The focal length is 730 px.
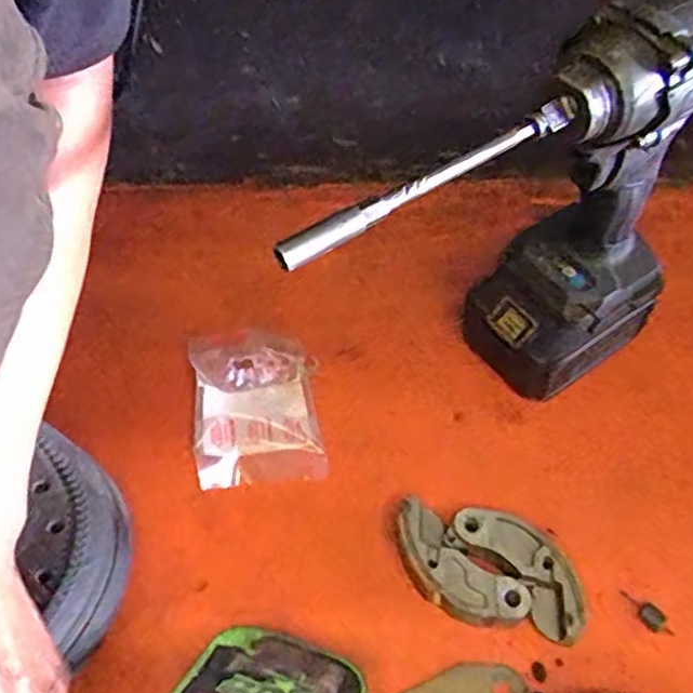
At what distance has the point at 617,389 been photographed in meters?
0.51

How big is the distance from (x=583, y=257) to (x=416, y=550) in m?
0.21

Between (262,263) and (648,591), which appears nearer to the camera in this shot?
(648,591)

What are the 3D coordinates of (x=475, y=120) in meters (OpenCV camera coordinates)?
(0.101, -0.177, 0.558)

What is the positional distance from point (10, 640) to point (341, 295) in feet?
1.06

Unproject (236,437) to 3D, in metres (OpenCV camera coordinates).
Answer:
(-0.070, 0.057, 0.470)

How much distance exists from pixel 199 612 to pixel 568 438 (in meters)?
0.25

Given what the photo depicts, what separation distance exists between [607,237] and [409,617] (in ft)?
0.83

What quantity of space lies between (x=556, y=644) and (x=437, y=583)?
0.07 metres

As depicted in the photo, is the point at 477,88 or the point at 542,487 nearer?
the point at 542,487

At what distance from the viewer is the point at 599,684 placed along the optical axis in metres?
0.40

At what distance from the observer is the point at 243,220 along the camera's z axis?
0.59 m

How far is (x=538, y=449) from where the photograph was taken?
0.47 m

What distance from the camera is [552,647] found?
40.4 centimetres

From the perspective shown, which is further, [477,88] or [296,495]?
[477,88]

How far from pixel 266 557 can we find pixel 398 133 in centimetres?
33.4

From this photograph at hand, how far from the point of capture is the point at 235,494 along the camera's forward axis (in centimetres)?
45.7

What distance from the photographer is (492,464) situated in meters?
0.47

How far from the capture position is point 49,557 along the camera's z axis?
38.8cm

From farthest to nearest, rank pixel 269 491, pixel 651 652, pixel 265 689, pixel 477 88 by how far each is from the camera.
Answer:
pixel 477 88, pixel 269 491, pixel 651 652, pixel 265 689

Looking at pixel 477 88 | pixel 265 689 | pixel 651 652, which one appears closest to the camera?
pixel 265 689

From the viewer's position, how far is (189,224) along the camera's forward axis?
59.2 cm

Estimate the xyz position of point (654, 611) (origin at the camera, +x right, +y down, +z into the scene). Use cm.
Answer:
(16.9, 14.4, 41.1)
